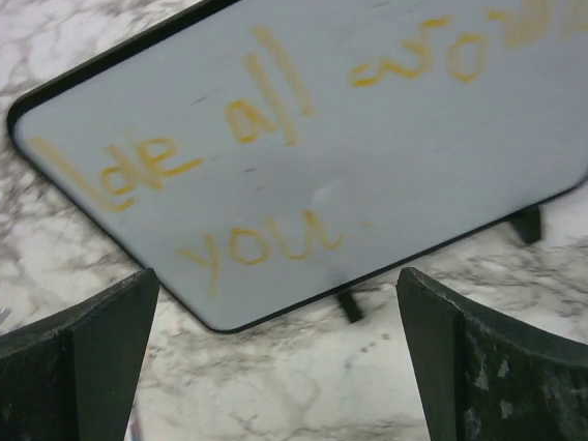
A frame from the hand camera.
Please determine whether the surface at (116, 337) is closer to the camera than the surface at (413, 131). -> Yep
Which is the far one, the surface at (168, 269) or the surface at (393, 265)? -> The surface at (393, 265)
In this picture, how far from the camera is the surface at (532, 440) in cm? -> 6.6 cm
Which is the more faraway one, the surface at (392, 361) or the surface at (384, 153)? -> The surface at (392, 361)
Give the 3D distance separating the surface at (116, 337) and the surface at (393, 265). In cm, please. -> 21.8 cm
